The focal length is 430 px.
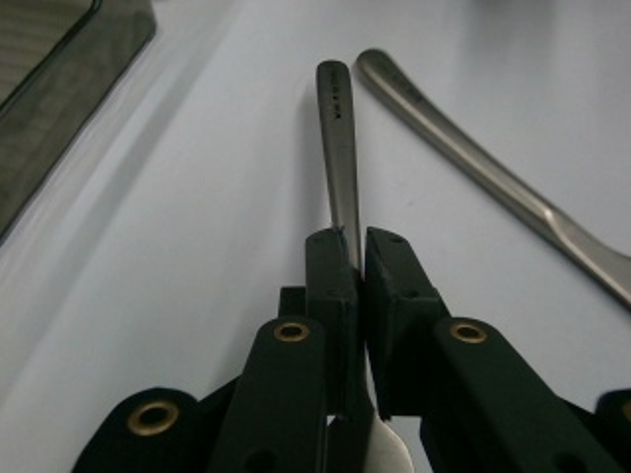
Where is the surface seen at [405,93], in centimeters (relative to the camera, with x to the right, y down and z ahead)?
(3.7, -5.9, 17.6)

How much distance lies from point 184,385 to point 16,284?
0.066 metres

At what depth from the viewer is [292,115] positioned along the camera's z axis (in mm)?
176

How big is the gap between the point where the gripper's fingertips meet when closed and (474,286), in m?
0.049

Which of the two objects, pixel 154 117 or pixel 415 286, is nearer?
pixel 415 286

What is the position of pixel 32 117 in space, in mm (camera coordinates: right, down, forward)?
(-95, -40, 143)

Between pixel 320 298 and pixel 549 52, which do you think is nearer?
pixel 320 298

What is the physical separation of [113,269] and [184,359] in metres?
0.040

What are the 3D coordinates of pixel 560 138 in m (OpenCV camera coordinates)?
(0.099, -0.039, 0.172)

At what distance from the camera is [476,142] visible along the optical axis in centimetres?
16.4

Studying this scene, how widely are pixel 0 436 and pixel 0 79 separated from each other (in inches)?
5.81

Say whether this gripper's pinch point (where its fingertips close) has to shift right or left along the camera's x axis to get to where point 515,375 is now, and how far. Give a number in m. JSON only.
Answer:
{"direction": "right", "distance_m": 0.018}

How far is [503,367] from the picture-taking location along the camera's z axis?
0.062m

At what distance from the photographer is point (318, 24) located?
0.208 meters

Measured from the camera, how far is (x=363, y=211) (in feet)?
0.500

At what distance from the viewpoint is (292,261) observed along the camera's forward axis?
0.142m

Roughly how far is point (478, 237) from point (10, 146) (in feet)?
0.517

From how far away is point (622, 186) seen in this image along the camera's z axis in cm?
16.0

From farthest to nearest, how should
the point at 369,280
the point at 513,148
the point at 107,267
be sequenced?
1. the point at 513,148
2. the point at 107,267
3. the point at 369,280

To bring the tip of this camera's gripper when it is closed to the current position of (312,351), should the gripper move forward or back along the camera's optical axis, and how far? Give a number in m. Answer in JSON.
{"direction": "back", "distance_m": 0.048}

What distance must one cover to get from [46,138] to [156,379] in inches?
3.75

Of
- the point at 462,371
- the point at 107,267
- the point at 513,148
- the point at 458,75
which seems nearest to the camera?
the point at 462,371

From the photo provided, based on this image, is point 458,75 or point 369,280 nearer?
point 369,280

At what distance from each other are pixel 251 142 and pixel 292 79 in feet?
0.131

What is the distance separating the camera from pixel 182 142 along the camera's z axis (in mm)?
167

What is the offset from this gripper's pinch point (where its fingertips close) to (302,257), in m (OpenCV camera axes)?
(-0.014, -0.001, 0.030)

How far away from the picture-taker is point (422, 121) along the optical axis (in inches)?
6.66
